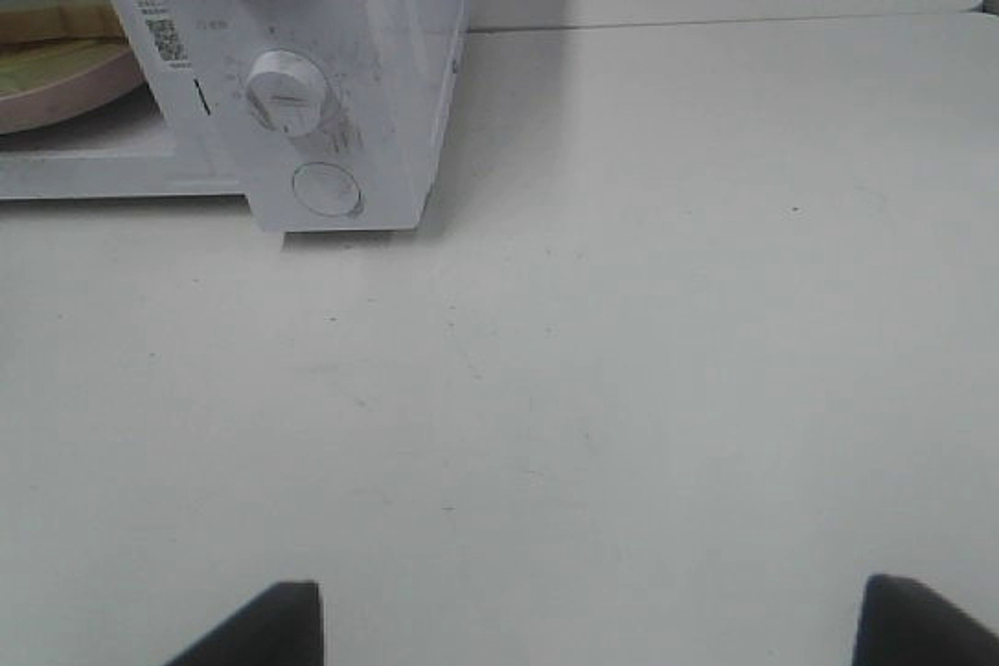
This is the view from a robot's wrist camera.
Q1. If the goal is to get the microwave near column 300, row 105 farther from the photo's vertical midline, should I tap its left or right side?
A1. Right.

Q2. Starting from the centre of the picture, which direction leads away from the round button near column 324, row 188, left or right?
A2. Right.

